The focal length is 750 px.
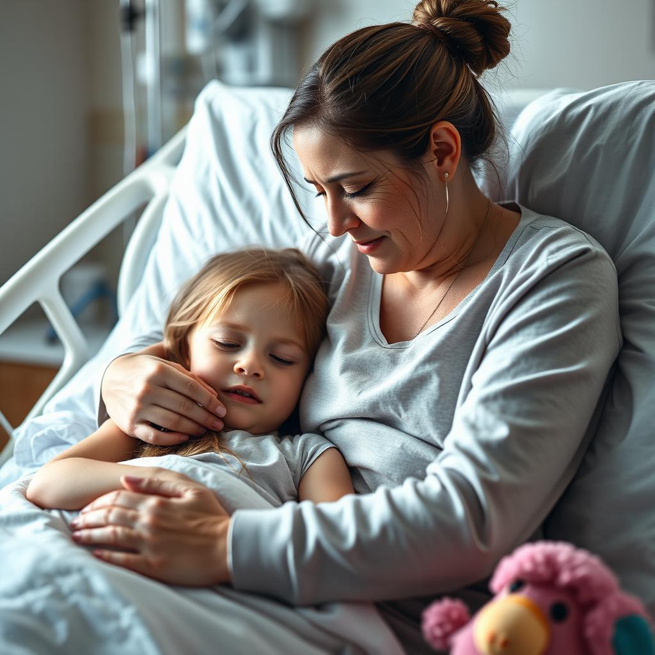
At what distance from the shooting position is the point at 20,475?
50.4 inches

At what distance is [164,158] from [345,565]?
1206 millimetres

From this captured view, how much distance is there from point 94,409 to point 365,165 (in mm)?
680

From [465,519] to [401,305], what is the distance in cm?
43

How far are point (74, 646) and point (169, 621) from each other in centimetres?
9

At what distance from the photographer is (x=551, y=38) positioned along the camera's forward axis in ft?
6.82

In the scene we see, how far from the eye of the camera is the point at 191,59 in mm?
2492

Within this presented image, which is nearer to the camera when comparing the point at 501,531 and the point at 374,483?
the point at 501,531

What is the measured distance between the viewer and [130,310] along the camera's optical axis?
1.52 meters

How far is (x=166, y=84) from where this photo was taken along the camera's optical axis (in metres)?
2.46

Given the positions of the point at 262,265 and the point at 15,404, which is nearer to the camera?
the point at 262,265

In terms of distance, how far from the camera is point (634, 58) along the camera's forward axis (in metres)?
1.97

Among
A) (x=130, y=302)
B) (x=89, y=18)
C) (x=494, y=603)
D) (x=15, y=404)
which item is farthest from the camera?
(x=89, y=18)

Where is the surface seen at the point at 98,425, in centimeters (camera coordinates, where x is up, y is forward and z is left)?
(-16, 122, 37)

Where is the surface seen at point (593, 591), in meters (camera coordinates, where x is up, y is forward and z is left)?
(-0.24, 0.68, -0.24)

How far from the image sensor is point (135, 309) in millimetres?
1519

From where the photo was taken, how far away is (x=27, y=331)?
7.82 ft

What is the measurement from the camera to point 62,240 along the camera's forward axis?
1443 mm

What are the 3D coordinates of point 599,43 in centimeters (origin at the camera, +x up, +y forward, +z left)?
(76, 201, -73)

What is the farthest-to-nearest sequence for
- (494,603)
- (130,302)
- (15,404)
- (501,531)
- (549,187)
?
(15,404)
(130,302)
(549,187)
(501,531)
(494,603)

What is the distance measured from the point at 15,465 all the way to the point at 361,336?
25.9 inches

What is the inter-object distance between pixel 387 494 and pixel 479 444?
0.12 m

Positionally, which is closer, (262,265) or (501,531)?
(501,531)
